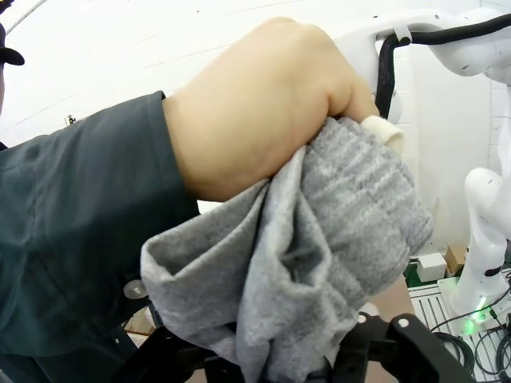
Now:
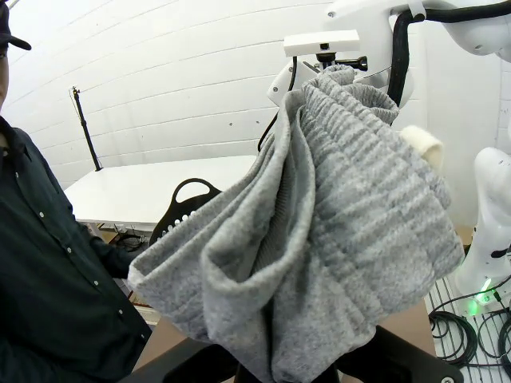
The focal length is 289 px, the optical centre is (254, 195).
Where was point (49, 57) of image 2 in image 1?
[46, 83]
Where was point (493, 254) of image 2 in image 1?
[486, 273]
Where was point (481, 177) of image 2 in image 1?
[472, 198]
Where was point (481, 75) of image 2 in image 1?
[470, 95]
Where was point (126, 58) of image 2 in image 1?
[121, 87]
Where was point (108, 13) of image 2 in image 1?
[104, 41]
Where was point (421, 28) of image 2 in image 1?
[410, 51]
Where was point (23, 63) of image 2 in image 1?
[20, 88]
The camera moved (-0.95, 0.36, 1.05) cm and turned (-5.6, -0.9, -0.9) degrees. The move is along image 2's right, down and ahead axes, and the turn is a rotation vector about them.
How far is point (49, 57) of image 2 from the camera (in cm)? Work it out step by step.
Same point in image 1: (46, 83)
Lens distortion: too large to triangulate
Estimated depth ≈ 165.9 cm
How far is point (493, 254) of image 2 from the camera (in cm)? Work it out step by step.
Same point in image 1: (486, 273)
Lens distortion: too large to triangulate
Estimated depth ≈ 52.1 cm
